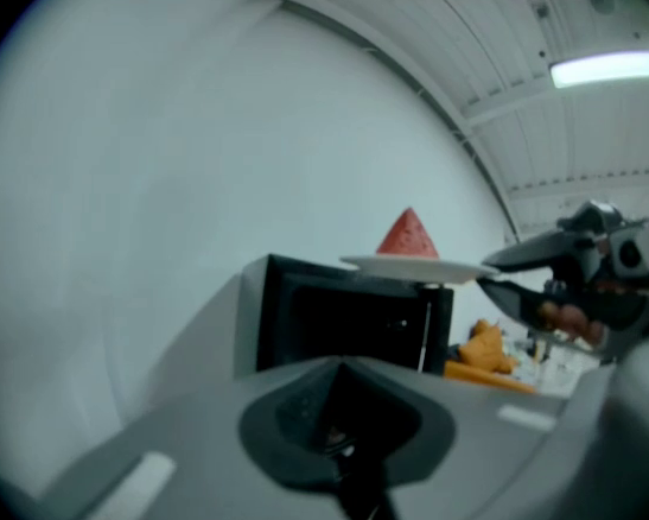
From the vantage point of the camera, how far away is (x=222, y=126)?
494 mm

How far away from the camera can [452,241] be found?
115.9 cm

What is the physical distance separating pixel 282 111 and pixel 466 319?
1.919 metres

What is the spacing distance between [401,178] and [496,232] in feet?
7.178

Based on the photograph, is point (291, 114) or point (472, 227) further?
point (472, 227)

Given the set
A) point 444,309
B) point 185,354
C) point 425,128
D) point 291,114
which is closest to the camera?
point 444,309

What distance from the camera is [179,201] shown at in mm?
444

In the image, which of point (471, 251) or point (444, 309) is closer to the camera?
point (444, 309)

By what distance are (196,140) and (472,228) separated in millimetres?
2067

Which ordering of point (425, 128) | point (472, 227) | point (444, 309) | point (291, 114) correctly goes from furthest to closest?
point (472, 227), point (425, 128), point (291, 114), point (444, 309)

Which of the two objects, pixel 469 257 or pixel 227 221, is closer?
pixel 227 221

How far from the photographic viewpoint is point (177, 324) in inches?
16.95

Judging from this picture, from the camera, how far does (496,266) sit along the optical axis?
107 millimetres

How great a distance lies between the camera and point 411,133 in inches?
40.43

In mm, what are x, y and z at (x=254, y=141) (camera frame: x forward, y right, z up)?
(555, -250, 415)

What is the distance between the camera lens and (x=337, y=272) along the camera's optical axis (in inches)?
10.70

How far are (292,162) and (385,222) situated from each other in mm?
490

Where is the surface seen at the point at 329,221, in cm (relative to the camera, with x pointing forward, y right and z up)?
(68.2, 1.7, 14.9)

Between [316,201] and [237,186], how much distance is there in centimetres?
27.9

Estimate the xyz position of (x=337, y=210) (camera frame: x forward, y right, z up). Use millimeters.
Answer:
(703, 51, 198)

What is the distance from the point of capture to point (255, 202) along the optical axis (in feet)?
1.843

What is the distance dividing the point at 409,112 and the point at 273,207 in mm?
1336

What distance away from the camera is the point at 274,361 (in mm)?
212
